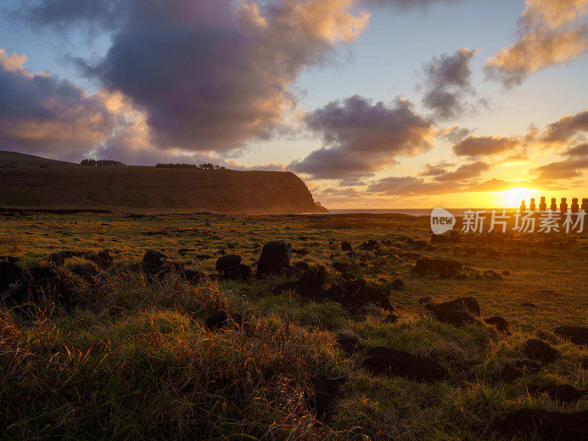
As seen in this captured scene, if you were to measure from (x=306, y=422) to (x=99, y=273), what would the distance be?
26.9 feet

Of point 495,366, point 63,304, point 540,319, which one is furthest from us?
point 540,319

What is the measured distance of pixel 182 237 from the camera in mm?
27230

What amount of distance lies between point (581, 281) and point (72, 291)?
19.0 m

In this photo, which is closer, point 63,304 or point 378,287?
point 63,304

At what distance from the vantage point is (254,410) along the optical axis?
385 cm

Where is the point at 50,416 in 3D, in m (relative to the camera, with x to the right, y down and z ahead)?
(-2.58, 2.08, 3.36)

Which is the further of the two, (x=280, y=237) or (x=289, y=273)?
(x=280, y=237)

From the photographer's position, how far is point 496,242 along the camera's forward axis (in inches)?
1110

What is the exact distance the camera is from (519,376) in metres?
5.80

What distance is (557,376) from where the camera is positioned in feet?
18.4

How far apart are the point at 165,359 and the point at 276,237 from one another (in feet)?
81.2

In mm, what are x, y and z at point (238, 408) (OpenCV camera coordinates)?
(-665, 2248, 3899)

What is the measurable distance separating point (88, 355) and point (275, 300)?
20.4 feet

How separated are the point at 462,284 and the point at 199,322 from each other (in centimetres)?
1133

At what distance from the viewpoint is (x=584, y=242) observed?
30.0 m

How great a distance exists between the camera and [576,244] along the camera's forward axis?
27428 mm

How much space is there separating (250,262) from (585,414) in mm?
13080

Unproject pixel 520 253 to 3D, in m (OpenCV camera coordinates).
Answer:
(14.94, 2.24, 22.49)

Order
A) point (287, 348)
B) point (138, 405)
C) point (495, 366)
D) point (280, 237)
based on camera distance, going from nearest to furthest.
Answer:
point (138, 405) < point (287, 348) < point (495, 366) < point (280, 237)

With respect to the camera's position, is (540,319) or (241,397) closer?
(241,397)

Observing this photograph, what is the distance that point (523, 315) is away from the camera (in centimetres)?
988

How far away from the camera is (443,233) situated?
112 ft
